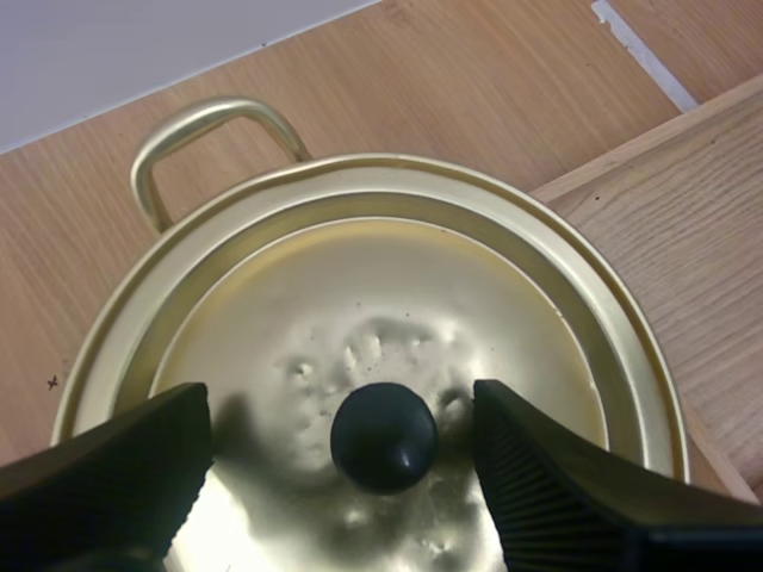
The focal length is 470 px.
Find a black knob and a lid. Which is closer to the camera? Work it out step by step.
Black knob: pixel (382, 437), depth ≈ 10.1 cm
Lid: pixel (477, 274), depth ≈ 14.6 cm
Compare the depths: 10.1 < 14.6
Closer to the camera: black knob
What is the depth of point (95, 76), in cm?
24.1
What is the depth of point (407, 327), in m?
0.136
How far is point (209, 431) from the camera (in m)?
0.123
